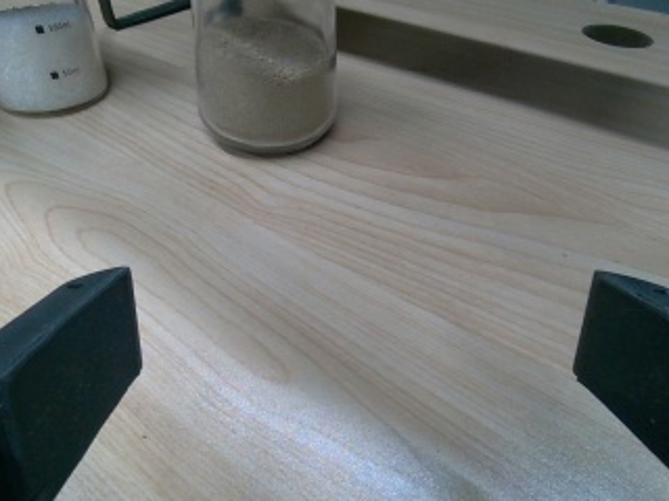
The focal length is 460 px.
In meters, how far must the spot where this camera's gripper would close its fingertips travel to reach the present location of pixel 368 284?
0.03

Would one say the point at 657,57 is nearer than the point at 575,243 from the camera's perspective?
No

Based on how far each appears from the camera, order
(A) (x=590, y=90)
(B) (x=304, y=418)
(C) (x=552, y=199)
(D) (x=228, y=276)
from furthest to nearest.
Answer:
(A) (x=590, y=90) → (C) (x=552, y=199) → (D) (x=228, y=276) → (B) (x=304, y=418)

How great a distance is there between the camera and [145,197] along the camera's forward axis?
0.17m

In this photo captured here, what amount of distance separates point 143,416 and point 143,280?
0.146ft

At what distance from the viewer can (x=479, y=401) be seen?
0.382ft

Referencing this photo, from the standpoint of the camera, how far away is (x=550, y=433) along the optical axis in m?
0.11

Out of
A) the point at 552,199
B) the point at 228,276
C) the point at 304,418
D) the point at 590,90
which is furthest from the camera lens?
the point at 590,90

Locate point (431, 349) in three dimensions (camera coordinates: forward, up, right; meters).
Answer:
(0.126, -0.027, 0.027)

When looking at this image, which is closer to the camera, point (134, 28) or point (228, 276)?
point (228, 276)

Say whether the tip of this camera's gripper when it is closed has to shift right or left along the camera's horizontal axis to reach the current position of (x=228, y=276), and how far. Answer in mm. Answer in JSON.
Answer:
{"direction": "left", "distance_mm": 37}

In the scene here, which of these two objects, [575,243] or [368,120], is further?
[368,120]

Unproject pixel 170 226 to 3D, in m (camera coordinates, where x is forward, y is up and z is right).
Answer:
(0.155, 0.008, -0.057)

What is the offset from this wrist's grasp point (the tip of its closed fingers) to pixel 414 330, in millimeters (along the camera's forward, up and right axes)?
(18, -16, 19)

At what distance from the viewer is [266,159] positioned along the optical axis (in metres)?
0.18

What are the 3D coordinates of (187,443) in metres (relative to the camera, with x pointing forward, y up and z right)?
(0.104, -0.045, -0.034)

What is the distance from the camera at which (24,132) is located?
19.1cm

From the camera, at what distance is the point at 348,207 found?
0.545 ft

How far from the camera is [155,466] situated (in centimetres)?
10.0

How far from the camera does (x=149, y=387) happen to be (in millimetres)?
113

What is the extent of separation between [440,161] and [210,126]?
0.314ft

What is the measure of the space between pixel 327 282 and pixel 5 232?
0.364 feet

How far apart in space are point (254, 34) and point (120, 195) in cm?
7.6

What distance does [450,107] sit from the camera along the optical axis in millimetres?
221

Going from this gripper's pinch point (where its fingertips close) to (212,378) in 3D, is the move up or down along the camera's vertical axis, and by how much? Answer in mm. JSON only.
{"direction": "down", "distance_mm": 27}

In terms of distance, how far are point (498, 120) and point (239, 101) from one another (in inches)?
4.78

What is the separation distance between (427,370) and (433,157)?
0.330 feet
